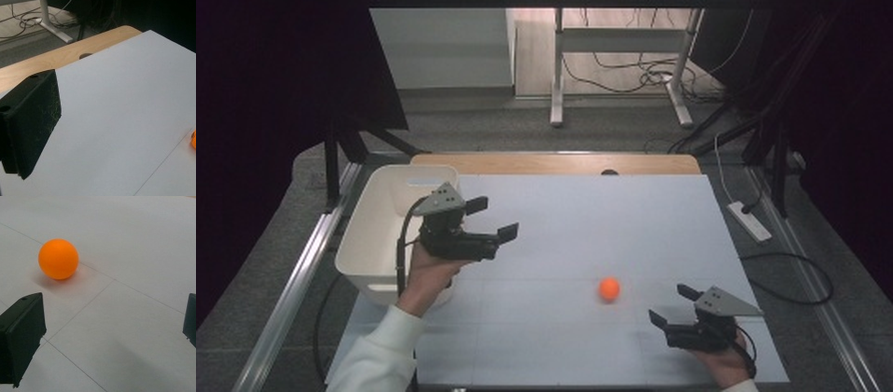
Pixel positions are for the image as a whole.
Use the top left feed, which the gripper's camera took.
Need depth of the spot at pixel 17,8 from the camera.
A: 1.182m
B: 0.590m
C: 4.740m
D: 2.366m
D
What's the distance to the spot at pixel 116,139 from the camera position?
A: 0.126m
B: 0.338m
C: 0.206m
B
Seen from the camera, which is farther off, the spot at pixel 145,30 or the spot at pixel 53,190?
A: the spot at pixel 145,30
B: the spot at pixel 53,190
A
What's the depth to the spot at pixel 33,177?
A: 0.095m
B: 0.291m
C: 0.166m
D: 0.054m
B
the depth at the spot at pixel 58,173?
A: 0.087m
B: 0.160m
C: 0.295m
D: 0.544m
C
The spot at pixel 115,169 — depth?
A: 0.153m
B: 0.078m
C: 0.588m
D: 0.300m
D
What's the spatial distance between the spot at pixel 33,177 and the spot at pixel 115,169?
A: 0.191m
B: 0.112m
B
